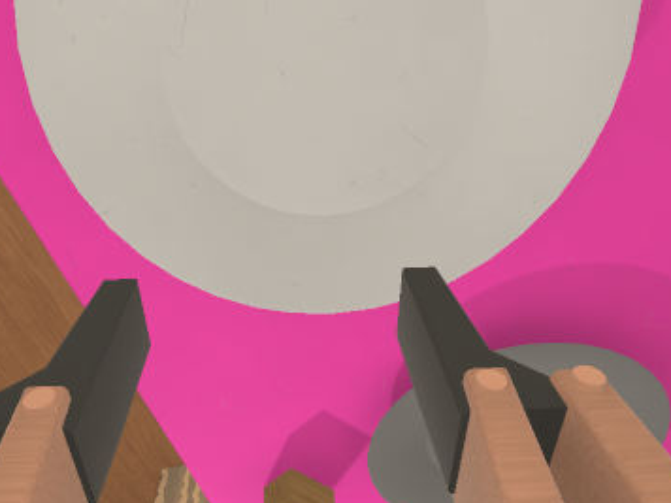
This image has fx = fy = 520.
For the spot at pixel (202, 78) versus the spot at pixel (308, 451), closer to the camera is the spot at pixel (202, 78).
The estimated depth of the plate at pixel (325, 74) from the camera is 0.218 m.
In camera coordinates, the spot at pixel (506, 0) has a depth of 0.208 m.
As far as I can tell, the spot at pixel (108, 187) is 0.224 m from the camera.
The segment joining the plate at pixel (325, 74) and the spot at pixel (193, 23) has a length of 0.057 m.
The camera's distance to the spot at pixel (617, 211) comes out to 0.272 m.
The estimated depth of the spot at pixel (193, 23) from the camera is 0.203 m.
